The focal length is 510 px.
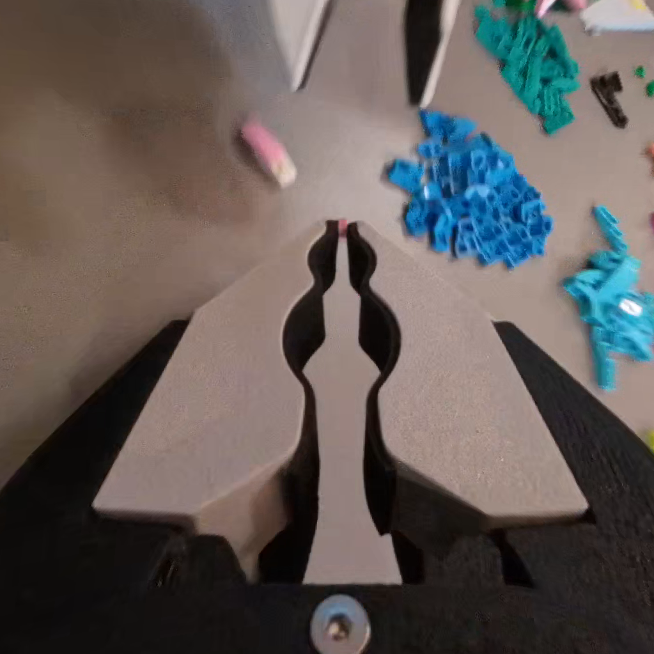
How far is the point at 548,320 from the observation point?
255 millimetres

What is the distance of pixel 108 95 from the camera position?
16.1 centimetres

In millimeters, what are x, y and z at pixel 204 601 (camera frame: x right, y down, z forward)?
(-12, 27, 56)

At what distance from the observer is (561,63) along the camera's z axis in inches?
11.93

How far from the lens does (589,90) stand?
1.071 feet

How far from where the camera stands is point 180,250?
164mm

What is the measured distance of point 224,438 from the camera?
7.7 centimetres

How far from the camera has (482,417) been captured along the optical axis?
0.257 ft

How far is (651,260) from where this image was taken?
0.323m

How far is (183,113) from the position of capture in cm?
17.3

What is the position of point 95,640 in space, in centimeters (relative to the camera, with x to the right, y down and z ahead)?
(-2.2, 2.9, 5.4)

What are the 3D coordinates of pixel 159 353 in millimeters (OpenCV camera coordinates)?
(-29, 4, 91)
